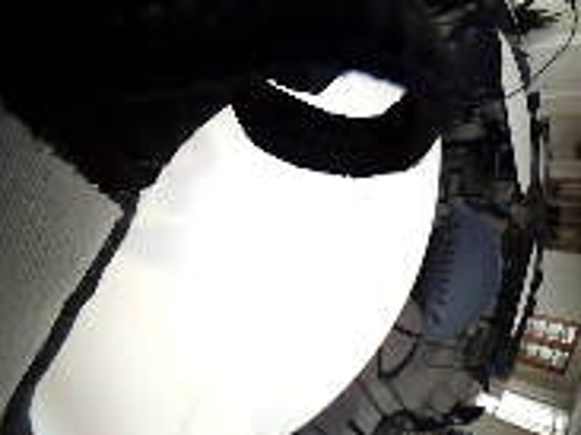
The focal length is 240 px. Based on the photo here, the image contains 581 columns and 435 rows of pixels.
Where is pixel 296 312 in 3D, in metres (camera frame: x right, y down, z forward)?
(0.009, 0.131, 0.315)

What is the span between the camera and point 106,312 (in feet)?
0.681

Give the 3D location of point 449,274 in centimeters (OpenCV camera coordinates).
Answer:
(59.5, 20.3, 77.9)

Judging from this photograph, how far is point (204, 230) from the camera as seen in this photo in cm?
26.9

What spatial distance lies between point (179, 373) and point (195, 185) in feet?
0.765

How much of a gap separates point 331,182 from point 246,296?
0.197m

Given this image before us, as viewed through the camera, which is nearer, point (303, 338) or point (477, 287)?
point (303, 338)

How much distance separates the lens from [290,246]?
313 millimetres

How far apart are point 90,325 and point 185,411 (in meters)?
0.169

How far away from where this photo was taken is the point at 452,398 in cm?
288.0

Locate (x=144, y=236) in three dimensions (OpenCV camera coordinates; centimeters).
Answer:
(-16.5, 1.9, 24.3)

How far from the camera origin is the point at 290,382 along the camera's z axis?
31.0cm

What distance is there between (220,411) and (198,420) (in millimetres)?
35

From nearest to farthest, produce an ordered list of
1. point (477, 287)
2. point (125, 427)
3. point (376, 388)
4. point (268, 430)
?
point (125, 427) < point (268, 430) < point (477, 287) < point (376, 388)

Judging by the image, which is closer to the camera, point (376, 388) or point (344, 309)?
point (344, 309)

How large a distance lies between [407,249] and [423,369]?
2.934 m

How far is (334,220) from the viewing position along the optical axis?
34.6 cm

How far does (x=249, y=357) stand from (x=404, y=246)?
0.328 metres

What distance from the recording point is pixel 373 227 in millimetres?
380

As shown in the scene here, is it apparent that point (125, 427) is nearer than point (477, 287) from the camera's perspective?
Yes

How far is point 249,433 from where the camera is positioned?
0.905 feet

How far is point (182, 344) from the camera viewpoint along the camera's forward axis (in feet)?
0.806

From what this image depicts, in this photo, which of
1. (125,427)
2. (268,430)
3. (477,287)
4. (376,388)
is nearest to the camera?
(125,427)
